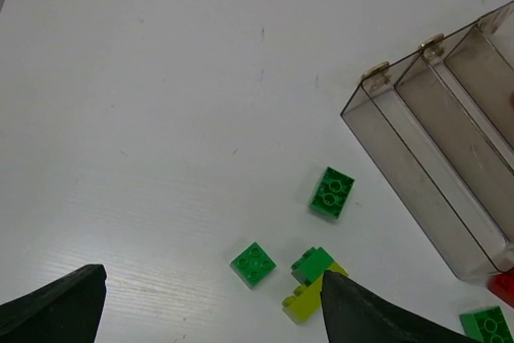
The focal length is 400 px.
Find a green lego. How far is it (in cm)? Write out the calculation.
Position in the image: (252, 265)
Endpoints: (241, 276), (265, 254)
Apparent span = √((265 - 241)² + (276 - 254)²) = 33 px
Real span ≈ 3.1 cm
Depth = focal length × real span / apparent span = 400 × 3.1 / 33 = 37.6 cm
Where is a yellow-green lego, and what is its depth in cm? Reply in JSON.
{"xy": [300, 305], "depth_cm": 36.5}
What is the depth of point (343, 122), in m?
0.45
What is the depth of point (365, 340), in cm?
10.1
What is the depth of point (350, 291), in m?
0.12
